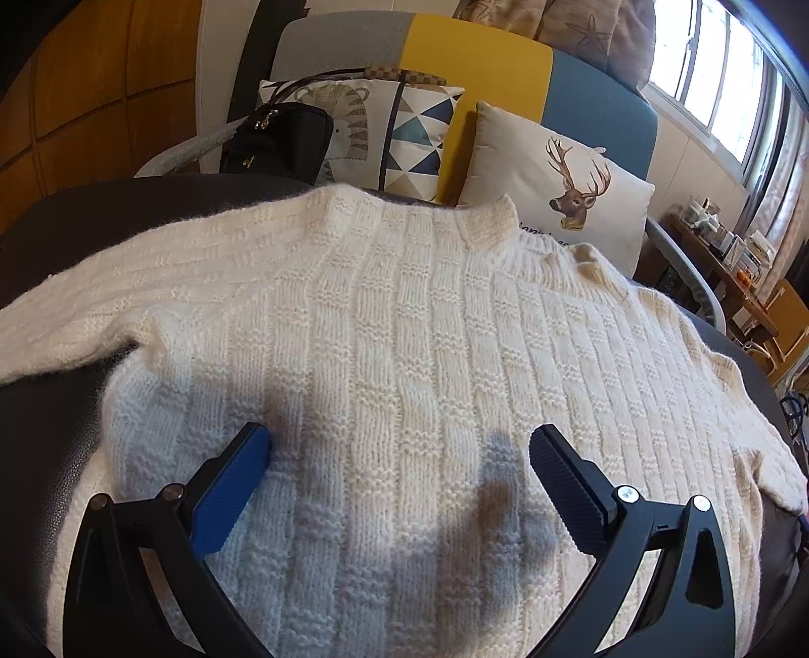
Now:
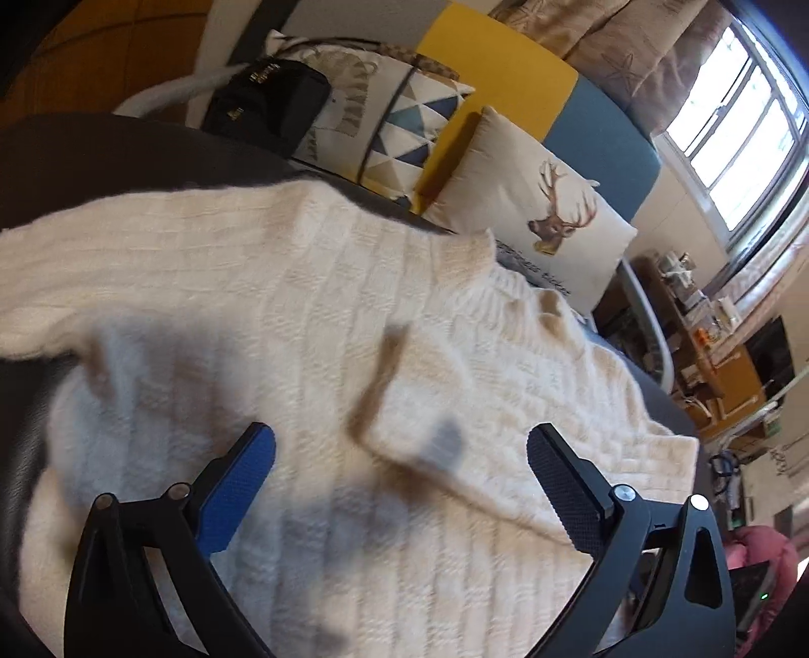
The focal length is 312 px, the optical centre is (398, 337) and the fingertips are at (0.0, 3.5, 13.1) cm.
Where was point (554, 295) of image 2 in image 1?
[586, 247]
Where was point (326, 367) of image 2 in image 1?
[377, 325]
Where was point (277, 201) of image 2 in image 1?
[308, 205]
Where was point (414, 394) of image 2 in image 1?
[467, 340]
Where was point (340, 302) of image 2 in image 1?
[381, 273]
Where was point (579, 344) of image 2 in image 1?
[621, 287]
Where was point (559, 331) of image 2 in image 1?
[599, 276]
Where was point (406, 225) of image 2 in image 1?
[430, 208]
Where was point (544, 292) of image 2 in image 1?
[575, 247]
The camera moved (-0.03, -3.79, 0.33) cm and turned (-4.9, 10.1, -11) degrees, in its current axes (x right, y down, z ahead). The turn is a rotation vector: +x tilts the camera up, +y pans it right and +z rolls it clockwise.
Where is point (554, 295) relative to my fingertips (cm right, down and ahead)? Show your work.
In image 1: (586, 247)
Lens distortion: too large to triangulate
Estimated depth ≈ 27.2 cm
Right of the camera ≈ 15.0 cm
Down from the camera ≈ -4.0 cm
From the fingertips = (right, down, depth) - fingertips = (15.0, -4.0, 27.2) - (0.0, 3.5, 13.1) = (15.0, -7.5, 14.1) cm
Between the fingers? no
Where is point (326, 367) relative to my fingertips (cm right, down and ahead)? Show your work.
In image 1: (377, 325)
Lens distortion: small
With the camera's turn undone = (377, 325) rotated by (4.9, -10.1, 11) degrees = (326, 288)
Parallax in y = 288 - 367 = -79 px
Pixels from centre = 288 - 337 = -49 px
Depth = (focal length * move down - pixels from centre * move ahead) / parallax = (312 * (-3.79) - (-49) * 0.33) / (-79) = (-1182.48 - (-16.17)) / (-79) = -1166.31 / (-79) = 14.8 cm
Right of the camera = (x - centre x) * depth / focal length = (326 - 398) * 14.8 / 312 = -3.4 cm
Down from the camera = (y - centre y) * depth / focal length = (367 - 337) * 14.8 / 312 = 1.4 cm
From the fingertips = (right, down, depth) - fingertips = (-3.4, 1.4, 14.8) - (0.0, 3.5, 13.1) = (-3.4, -2.1, 1.7) cm
Between the fingers? no
